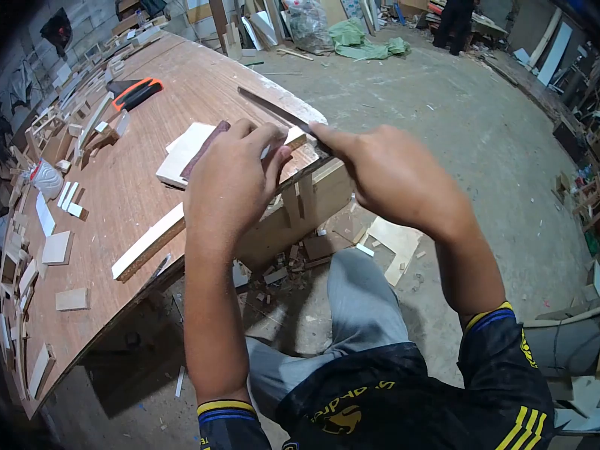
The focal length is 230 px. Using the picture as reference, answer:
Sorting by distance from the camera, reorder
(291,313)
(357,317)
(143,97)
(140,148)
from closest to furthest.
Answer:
(140,148)
(143,97)
(357,317)
(291,313)

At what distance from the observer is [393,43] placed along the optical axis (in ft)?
5.79

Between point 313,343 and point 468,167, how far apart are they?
1.41 metres

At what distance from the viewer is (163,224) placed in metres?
0.22

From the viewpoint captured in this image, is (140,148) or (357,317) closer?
(140,148)

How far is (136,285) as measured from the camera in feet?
0.69

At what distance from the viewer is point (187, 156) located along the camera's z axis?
0.24m

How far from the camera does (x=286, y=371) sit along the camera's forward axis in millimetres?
531

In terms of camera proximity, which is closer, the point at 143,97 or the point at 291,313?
the point at 143,97

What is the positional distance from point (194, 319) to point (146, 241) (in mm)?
99

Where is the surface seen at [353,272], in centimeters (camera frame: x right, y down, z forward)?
(14.7, 13.1, 61.8)

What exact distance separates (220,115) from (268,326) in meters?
0.82

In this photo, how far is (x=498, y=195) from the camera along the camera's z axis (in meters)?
1.09

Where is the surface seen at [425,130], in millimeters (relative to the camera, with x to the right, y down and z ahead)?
(846, -657, 1319)

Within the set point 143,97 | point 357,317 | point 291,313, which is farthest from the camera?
point 291,313

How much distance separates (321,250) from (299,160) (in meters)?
0.75

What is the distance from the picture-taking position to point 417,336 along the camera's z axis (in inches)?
32.26

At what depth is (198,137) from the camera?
0.850 ft

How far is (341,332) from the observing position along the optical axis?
1.855 ft

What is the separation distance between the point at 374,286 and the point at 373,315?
0.09 meters

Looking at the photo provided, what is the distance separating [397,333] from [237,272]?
2.181ft

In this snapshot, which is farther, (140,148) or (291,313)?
(291,313)

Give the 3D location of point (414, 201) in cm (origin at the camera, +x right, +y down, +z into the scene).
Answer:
(8.4, -1.8, 15.6)
